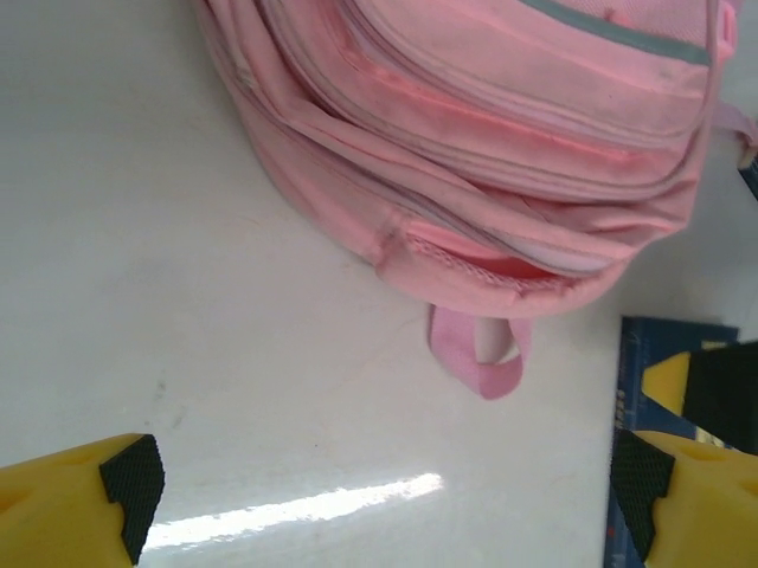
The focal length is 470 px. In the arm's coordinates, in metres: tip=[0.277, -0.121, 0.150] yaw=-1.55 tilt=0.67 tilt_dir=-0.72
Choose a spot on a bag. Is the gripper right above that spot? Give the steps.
Bag: pixel (498, 142)
Going straight down, the gripper lands at: (249, 370)
Offset right in the picture ≈ 0.091 m
Offset up in the picture ≈ 0.097 m
Picture right, in the arm's axes = (cos(yaw), sin(yaw)) = (cos(-1.55), sin(-1.55)) = (0.021, -1.000)
Picture up, in the arm's axes = (-sin(yaw), cos(yaw)) = (1.000, 0.021)
Move = offset right × picture right + offset up × picture up = 0.091 × (0.021, -1.000) + 0.097 × (1.000, 0.021) = (0.099, -0.089) m
New position = tip + move = (0.277, -0.121) + (0.099, -0.089) = (0.376, -0.210) m
Length of the move = √(0.099² + (-0.089)²) = 0.133 m
Lined up (within 0.02 m)? 0.133 ≥ 0.02, so no
